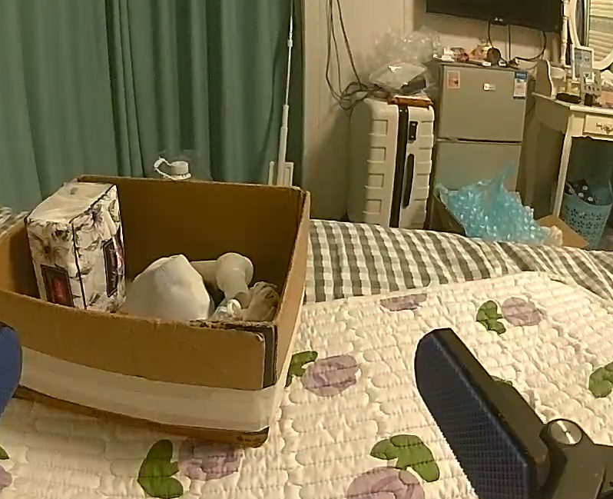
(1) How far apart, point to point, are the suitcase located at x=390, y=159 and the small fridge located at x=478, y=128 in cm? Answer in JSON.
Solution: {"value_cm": 39.4}
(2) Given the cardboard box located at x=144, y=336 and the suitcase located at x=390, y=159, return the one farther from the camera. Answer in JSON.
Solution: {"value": "suitcase"}
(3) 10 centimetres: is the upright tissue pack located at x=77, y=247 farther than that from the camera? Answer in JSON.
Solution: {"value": true}
